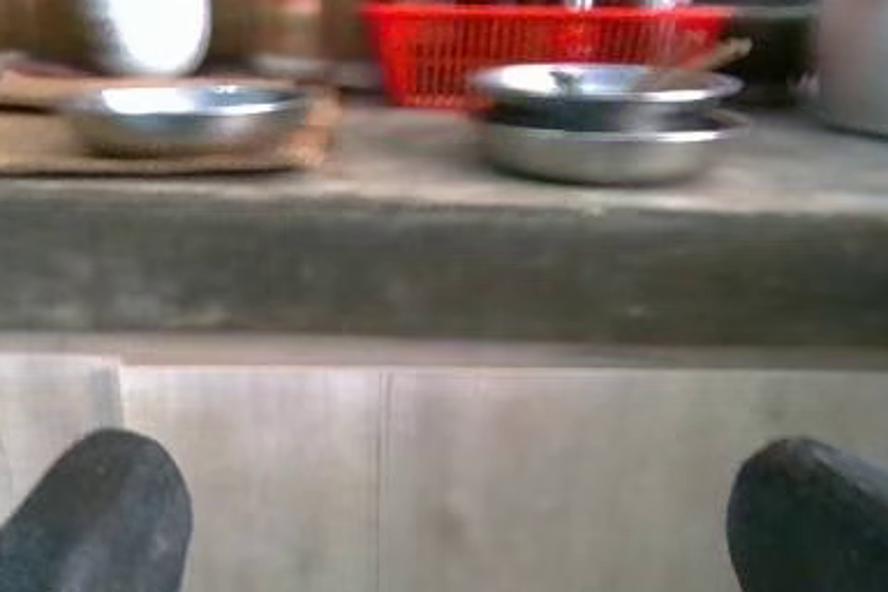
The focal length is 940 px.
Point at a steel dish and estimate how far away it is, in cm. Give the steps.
Pixel: (546, 95)
Endpoints: (474, 93), (717, 101)
Size in the image = sqrt((717 - 474)^2 + (101 - 93)^2) = 243 px
Real size ≈ 13.9 cm
Depth = focal length * real size / size in the image = 940 * 13.9 / 243 = 53.8 cm
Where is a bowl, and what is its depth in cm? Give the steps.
Pixel: (232, 114)
Endpoints: (70, 124), (306, 116)
Size in the image = sqrt((306 - 70)^2 + (124 - 116)^2) = 236 px
Real size ≈ 13.3 cm
Depth = focal length * real size / size in the image = 940 * 13.3 / 236 = 53.0 cm
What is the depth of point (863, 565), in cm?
7.9
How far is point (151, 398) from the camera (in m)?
0.545
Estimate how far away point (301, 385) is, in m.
0.539
